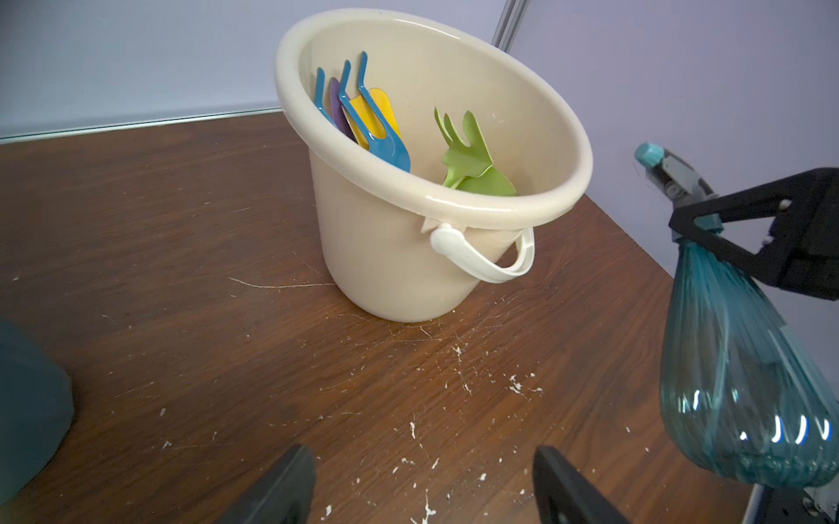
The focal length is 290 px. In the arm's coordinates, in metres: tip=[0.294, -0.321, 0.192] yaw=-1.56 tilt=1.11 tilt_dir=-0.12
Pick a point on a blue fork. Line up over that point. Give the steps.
Blue fork: at (391, 150)
Spot straight below the gripper: (361, 484)
Error right in the image: about -0.013 m (measured in the arm's xy plane; from this camera angle, the point appears right of the landing spot)
Error up in the image: about 0.224 m
Image right, in the arm's axes = (cos(yaw), sin(yaw)) = (cos(-1.56), sin(-1.56)) = (0.011, -1.000)
Image up, in the arm's axes = (-sin(yaw), cos(yaw)) = (1.000, 0.011)
Move = error right * image right + error up * image up = -0.013 * (0.011, -1.000) + 0.224 * (1.000, 0.011) = (0.224, 0.015) m
Goal = tip + move = (0.294, -0.321) + (0.224, 0.015) = (0.518, -0.306) m
Length of the move = sqrt(0.224^2 + 0.015^2) = 0.225 m
Already lined up (within 0.02 m)? 0.225 >= 0.02, so no
